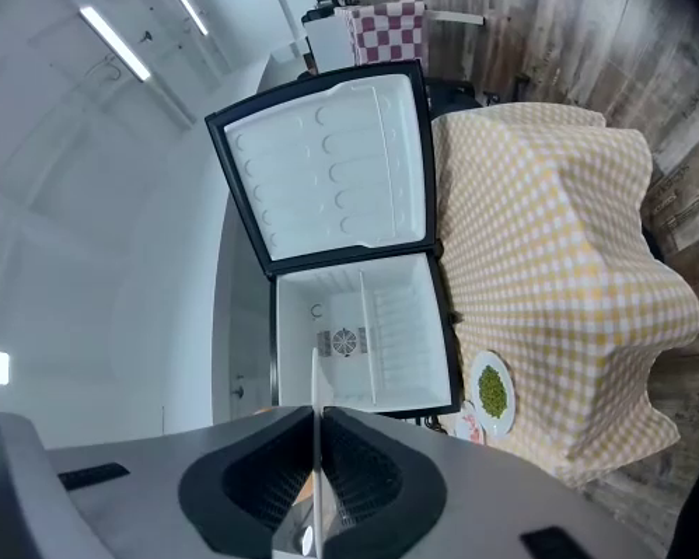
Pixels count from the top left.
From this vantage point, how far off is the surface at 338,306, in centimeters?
75.7 centimeters

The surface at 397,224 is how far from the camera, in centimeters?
49.8 centimeters

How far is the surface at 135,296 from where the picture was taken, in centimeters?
163.0 centimeters

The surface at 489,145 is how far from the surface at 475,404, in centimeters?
47.7 centimeters

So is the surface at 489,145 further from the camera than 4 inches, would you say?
yes

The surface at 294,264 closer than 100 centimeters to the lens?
yes

